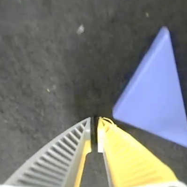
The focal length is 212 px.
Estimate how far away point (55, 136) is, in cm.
12.1
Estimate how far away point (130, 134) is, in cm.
12.1
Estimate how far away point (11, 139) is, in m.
0.121
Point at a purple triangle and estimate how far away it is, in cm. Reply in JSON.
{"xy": [158, 95], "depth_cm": 10.9}
